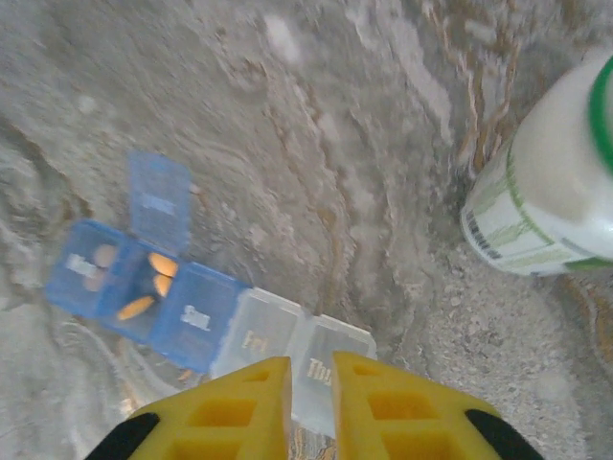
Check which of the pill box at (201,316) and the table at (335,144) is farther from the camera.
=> The table.
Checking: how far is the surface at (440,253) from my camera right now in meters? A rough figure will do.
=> 0.16 m.
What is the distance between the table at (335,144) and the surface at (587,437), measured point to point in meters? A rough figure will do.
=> 0.16 m.
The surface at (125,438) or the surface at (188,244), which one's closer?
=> The surface at (125,438).
